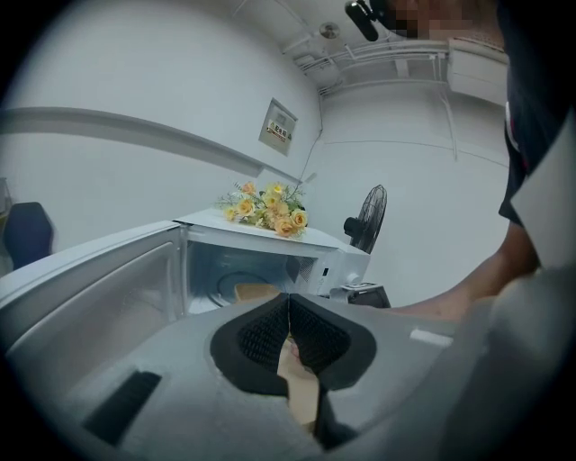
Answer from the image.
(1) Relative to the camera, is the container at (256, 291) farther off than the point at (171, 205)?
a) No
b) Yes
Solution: a)
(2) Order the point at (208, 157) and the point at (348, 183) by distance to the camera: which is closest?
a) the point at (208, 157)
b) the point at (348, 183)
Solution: a)
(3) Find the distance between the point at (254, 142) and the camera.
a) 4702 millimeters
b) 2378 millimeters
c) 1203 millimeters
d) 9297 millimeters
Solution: c)
